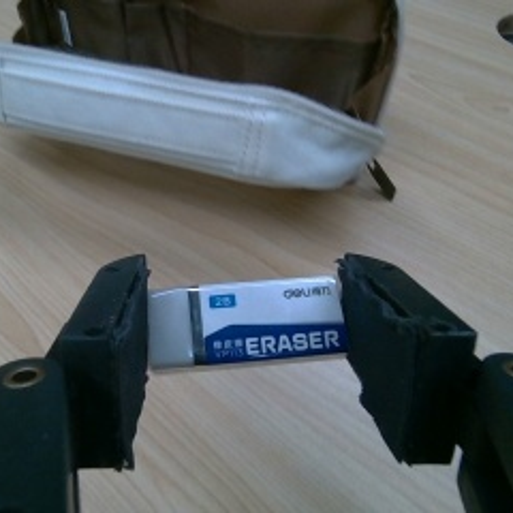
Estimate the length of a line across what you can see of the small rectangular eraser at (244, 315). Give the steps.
Physical size ≈ 1.6 cm
Opposite edges: (242, 284), (248, 365)
Size in the image = √((248 − 242)² + (365 − 284)²) = 81 px
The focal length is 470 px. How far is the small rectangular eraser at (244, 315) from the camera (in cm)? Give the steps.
Depth = focal length × physical size ÷ size in the image = 470 × 1.6 ÷ 81 = 9.3 cm
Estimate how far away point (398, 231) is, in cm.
24.8
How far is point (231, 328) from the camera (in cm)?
9.0
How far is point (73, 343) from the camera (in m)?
0.068
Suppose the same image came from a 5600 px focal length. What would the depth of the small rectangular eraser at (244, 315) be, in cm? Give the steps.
Depth = focal length × physical size ÷ size in the image = 5600 × 1.6 ÷ 81 = 110.6 cm
